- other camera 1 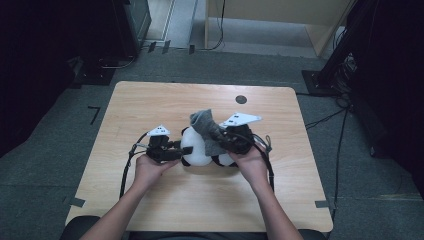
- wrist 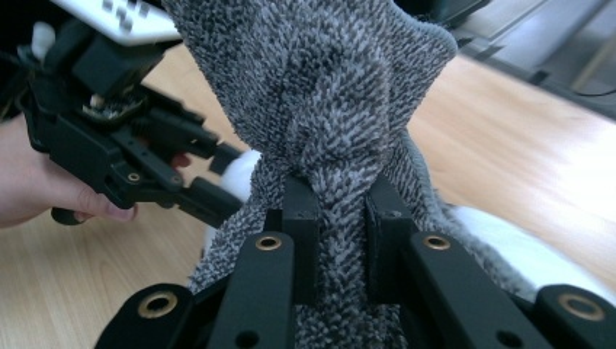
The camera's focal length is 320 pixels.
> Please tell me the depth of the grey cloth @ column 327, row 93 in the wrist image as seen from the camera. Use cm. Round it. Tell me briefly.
It's 8cm away.
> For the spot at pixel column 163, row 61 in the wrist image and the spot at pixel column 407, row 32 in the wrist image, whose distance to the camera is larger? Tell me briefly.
Farther: the spot at pixel column 163, row 61 in the wrist image
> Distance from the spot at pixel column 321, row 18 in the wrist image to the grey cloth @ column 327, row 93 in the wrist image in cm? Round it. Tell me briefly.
The distance is about 2cm.
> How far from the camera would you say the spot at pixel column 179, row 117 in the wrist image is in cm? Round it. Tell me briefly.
The depth is 22cm.
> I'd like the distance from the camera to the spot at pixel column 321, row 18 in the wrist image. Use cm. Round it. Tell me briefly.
Somewhere near 8cm.
